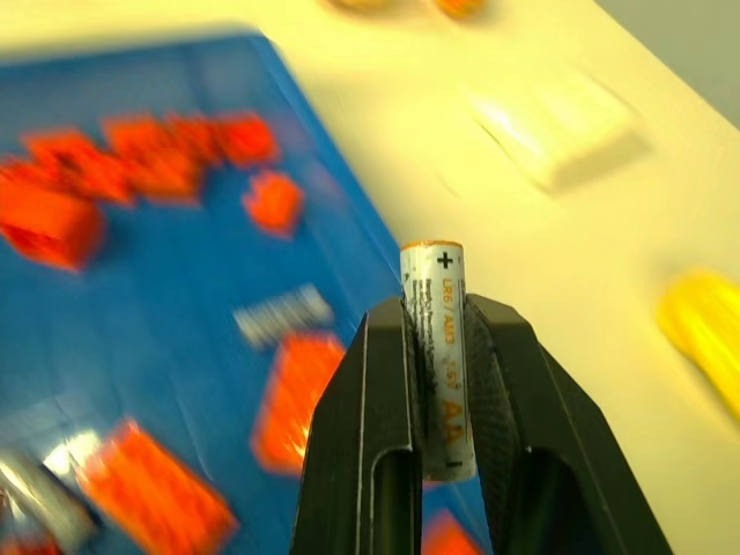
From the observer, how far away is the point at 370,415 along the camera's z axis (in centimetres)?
6.2

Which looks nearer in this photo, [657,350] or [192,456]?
[192,456]

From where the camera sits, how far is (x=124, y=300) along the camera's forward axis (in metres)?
0.241

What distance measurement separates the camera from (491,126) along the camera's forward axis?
0.367 m

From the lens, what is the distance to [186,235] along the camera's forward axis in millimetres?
265

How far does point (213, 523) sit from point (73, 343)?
0.113 meters

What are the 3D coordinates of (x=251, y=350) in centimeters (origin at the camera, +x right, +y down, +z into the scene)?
(-5.8, 3.8, 23.3)

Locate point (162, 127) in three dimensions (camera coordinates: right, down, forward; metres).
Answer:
(-0.130, -0.095, 0.291)

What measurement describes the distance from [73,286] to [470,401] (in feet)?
0.771

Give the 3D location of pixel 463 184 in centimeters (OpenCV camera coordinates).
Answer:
(7.0, -6.6, 33.1)

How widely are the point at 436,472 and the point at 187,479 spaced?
0.152 meters

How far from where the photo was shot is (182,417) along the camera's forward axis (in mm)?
212

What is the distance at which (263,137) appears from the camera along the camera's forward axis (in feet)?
0.985

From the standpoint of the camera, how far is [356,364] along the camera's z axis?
7.1 cm

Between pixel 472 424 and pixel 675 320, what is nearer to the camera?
pixel 472 424

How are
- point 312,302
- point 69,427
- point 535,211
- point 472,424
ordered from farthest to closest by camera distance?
point 535,211
point 312,302
point 69,427
point 472,424

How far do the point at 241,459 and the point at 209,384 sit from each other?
4.0 centimetres

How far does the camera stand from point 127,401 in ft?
0.698

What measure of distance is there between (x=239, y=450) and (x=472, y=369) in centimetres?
15.9

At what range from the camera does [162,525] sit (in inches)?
7.26

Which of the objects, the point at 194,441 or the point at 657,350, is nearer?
the point at 194,441

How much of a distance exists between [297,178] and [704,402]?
0.286 meters

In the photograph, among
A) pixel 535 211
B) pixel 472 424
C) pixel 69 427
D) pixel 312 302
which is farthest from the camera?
pixel 535 211
